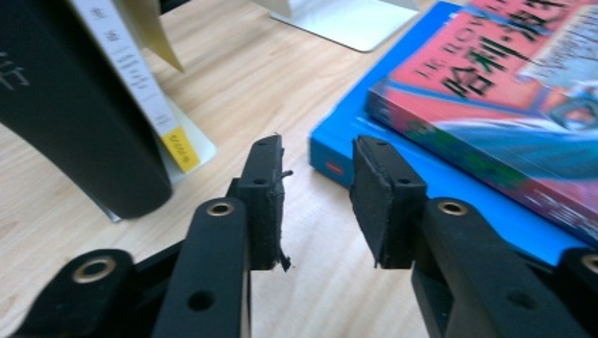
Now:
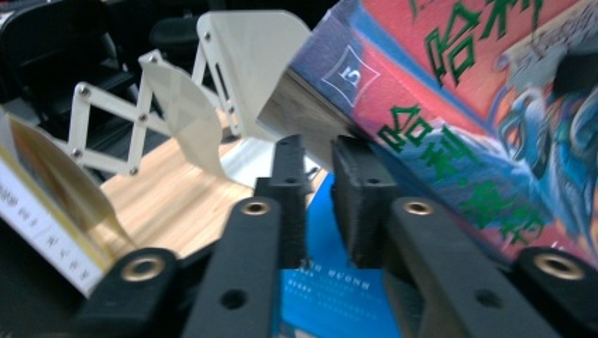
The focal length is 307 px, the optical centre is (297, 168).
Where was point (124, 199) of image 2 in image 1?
[174, 35]
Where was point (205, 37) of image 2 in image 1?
out of view
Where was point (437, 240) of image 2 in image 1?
on the gripper
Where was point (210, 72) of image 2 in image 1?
out of view
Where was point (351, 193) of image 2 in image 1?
on the gripper
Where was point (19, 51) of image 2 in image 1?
out of view
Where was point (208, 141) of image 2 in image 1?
out of view
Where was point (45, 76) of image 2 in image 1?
out of view
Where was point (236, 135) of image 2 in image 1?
out of view
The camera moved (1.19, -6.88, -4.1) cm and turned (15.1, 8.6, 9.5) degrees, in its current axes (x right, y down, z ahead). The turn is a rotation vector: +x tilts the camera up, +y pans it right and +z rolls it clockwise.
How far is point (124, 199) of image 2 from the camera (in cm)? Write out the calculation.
Same point in image 1: (174, 35)
Lens distortion: small
With the camera's turn undone = (174, 35) rotated by (-15.1, -8.6, -9.5) degrees = (113, 142)
Shift in y = 142 - 199 = -57 px
Pixels from centre = 142 - 168 = -26 px
Depth = (focal length * move down - pixels from centre * move ahead) / shift = (307 * (-6.88) - (-26) * (-4.1)) / (-57) = (-2112.16 - 106.6) / (-57) = -2218.76 / (-57) = 38.9 cm
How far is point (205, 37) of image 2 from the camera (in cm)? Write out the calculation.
Same point in image 1: out of view, so can't triangulate
Estimated depth ≈ 34.5 cm
